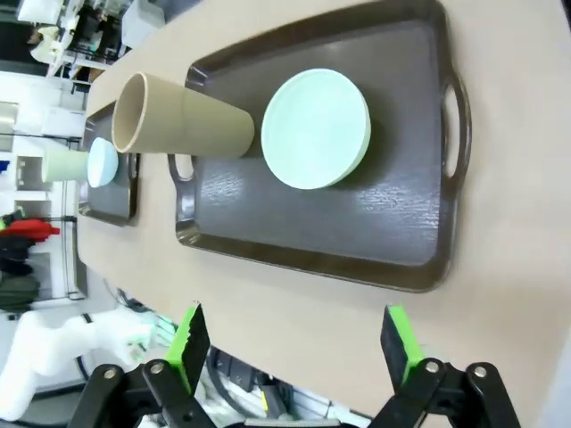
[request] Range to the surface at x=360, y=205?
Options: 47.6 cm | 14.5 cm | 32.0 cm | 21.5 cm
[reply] 32.0 cm
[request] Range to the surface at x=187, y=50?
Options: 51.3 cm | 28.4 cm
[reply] 51.3 cm
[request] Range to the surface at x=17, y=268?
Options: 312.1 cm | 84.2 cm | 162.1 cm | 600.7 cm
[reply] 312.1 cm
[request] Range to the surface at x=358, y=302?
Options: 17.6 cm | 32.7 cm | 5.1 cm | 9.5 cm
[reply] 32.7 cm
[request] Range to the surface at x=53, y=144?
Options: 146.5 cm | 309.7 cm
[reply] 309.7 cm
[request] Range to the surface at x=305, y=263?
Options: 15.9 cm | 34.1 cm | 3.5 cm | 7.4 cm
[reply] 34.1 cm
